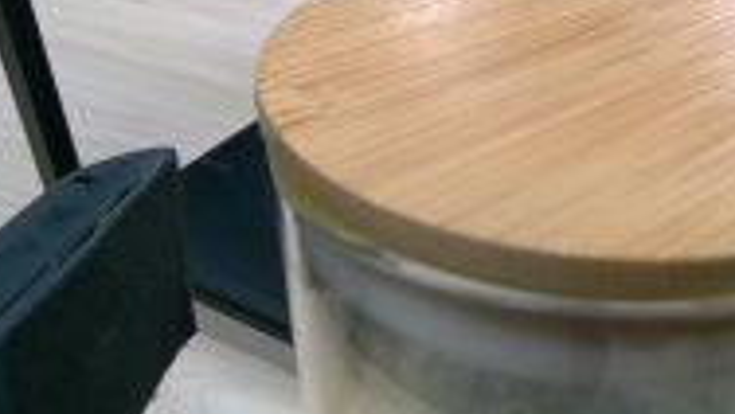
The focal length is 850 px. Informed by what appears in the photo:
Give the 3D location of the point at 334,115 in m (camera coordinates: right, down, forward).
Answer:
(-0.003, -0.008, 0.078)

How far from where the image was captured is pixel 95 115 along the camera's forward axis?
0.41 meters

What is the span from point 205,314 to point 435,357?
9.11 inches

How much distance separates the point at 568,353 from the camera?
66mm

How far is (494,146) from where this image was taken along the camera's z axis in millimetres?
73

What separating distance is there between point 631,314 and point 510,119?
2.2cm

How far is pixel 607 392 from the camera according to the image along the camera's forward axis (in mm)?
67

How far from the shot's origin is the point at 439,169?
2.76 inches

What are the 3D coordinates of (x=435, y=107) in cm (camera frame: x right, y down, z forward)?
(0.6, -0.9, 7.8)

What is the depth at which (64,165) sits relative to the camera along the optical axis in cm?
29.2

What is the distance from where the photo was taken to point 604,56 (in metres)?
0.07

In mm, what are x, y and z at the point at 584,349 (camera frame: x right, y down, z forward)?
(17, 11, 65)

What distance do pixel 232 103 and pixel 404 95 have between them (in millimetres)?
345

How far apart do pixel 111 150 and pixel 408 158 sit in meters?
0.33

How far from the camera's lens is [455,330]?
0.07m

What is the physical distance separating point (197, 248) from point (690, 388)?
0.26 meters

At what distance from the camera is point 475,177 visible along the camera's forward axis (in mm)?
69

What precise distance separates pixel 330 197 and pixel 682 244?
0.092 feet
